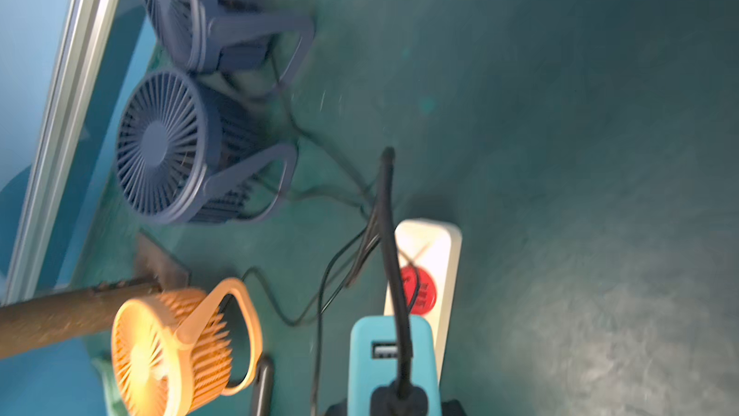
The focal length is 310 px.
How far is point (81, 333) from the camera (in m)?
0.402
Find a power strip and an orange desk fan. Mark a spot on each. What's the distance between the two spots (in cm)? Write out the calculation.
Power strip: at (427, 240), depth ≈ 23.5 cm
Orange desk fan: at (171, 354), depth ≈ 30.9 cm
Difference across the image ≈ 26.5 cm
Depth difference = 30.9 − 23.5 = 7.4 cm
Distance = √(difference across the image² + depth difference²) = √(26.5² + 7.4²) = 27.5 cm
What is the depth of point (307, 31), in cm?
29.6
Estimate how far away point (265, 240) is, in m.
0.359
